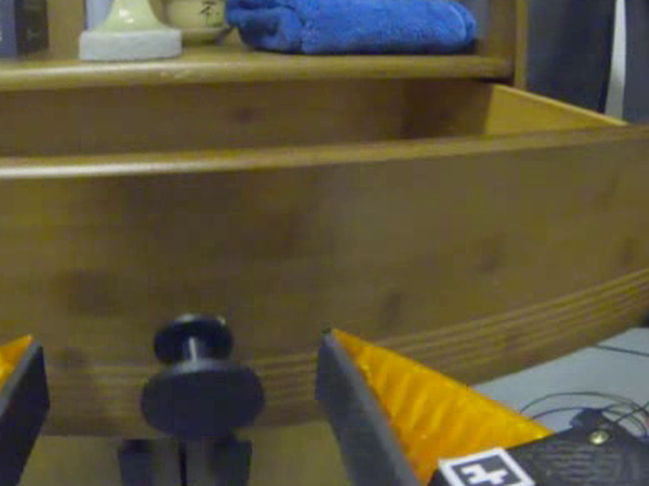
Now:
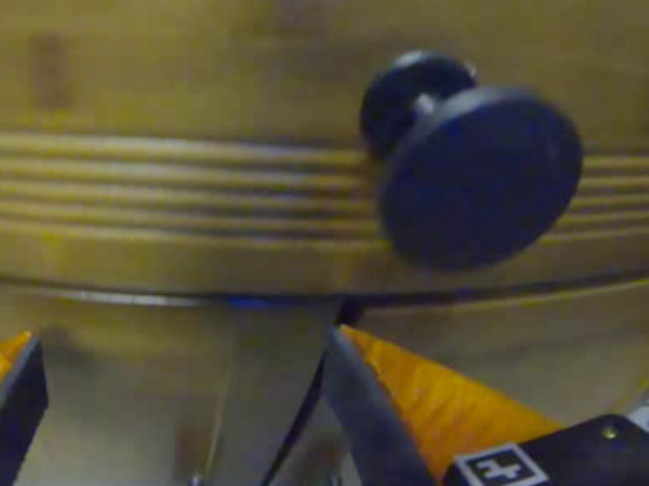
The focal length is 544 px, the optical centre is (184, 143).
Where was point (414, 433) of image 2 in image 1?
on the gripper
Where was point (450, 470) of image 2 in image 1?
on the gripper
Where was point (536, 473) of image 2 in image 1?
on the gripper
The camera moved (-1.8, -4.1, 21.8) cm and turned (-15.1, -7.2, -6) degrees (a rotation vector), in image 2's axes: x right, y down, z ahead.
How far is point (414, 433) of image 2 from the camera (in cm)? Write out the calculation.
In image 1: it moves with the camera, so can't triangulate
Depth ~ 8.7 cm
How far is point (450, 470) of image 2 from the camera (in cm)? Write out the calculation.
In image 1: it moves with the camera, so can't triangulate
Depth ~ 6.9 cm
